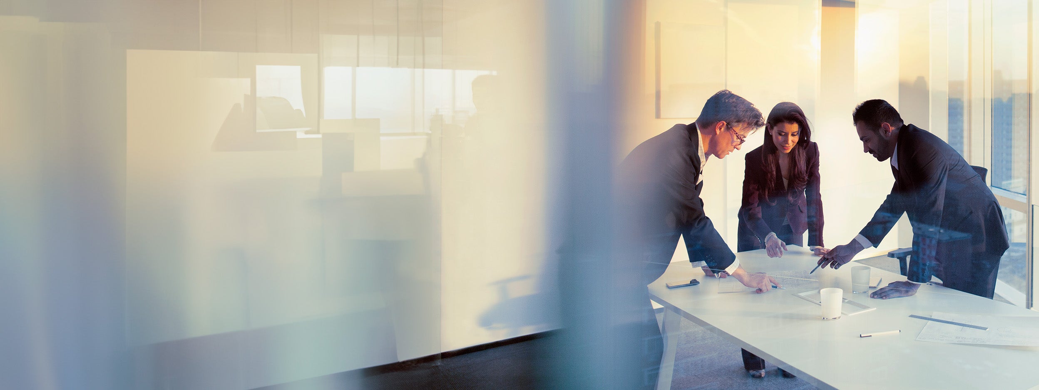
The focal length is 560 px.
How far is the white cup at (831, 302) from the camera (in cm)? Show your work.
Edge pixels: (830, 287), (830, 319)
True span ≈ 8.6 cm
Span in the image = 319 - 287 = 32 px
Distance = focal length × true span / span in the image = 560 × 8.6 / 32 = 150.5 cm
